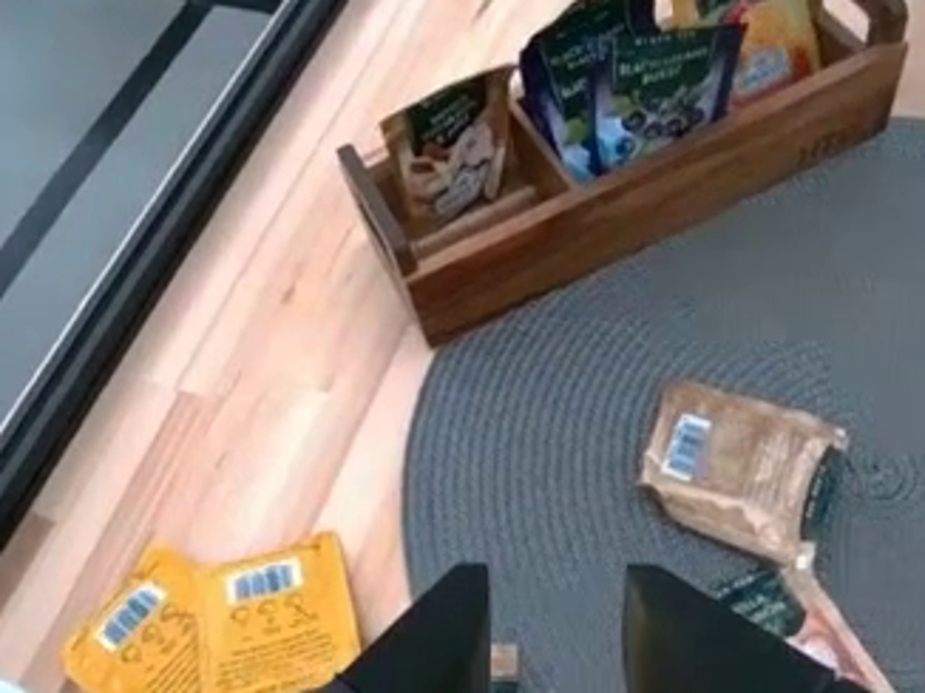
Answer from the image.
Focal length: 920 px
<question>Judging by the photo, is the tan packet near (741,455) more to the left or more to the right than the wooden tray near (560,228)?</question>
<answer>right</answer>
<question>I need to know whether the dark packet near (668,72) is narrow enough for fingers that open to 100 mm. Is it? Yes or no?</question>
<answer>yes</answer>
<question>Assuming the dark packet near (668,72) stays put, should the tan packet near (741,455) be carried down or up in the picture to reach it?</question>
<answer>up</answer>
<question>Does the tan packet near (741,455) come in wider than 30 mm? Yes or no?</question>
<answer>yes</answer>
